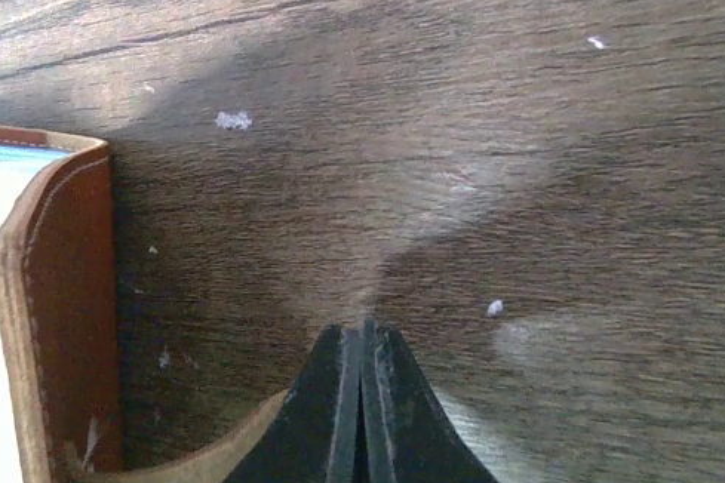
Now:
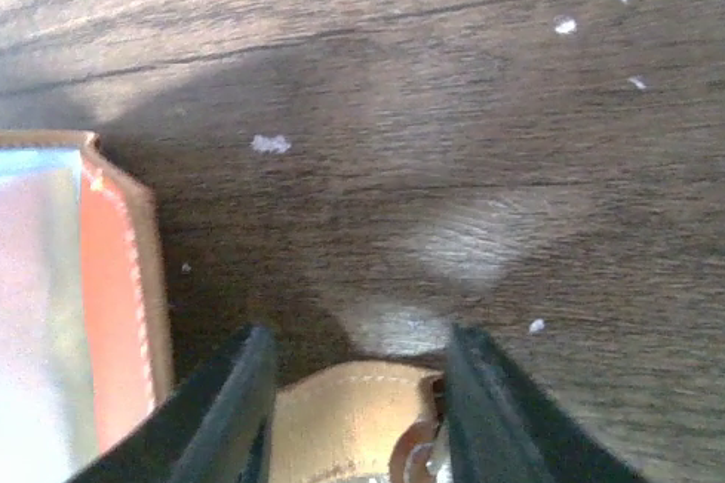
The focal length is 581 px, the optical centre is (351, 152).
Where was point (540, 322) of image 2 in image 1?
[499, 303]
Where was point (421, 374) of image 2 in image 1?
hidden
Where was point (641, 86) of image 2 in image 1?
[600, 46]
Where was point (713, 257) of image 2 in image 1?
[677, 228]
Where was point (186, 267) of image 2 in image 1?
[152, 250]
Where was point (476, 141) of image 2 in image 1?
[433, 111]
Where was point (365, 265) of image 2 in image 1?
[324, 245]
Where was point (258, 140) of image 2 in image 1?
[222, 116]
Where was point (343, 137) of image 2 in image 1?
[302, 110]
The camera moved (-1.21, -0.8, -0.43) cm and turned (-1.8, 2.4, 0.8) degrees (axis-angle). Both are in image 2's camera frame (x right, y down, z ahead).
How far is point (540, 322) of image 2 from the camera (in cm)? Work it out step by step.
Same point in image 1: (499, 303)
Lens distortion: small
With the camera's turn undone = (499, 303) rotated by (1.8, -2.4, -0.8) degrees = (474, 280)
Disparity in x = 474 - 540 = -66 px
Pixels from centre = 474 - 351 = 123 px
Depth = (focal length × move right - pixels from centre × move ahead) / disparity = (581 × (-1.21) - 123 × (-0.43)) / (-66) = (-703.01 - (-52.89)) / (-66) = -650.12 / (-66) = 9.9 cm
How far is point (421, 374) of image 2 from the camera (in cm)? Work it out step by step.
Same point in image 1: hidden, so can't triangulate
Depth by eye ≈ 10.9 cm
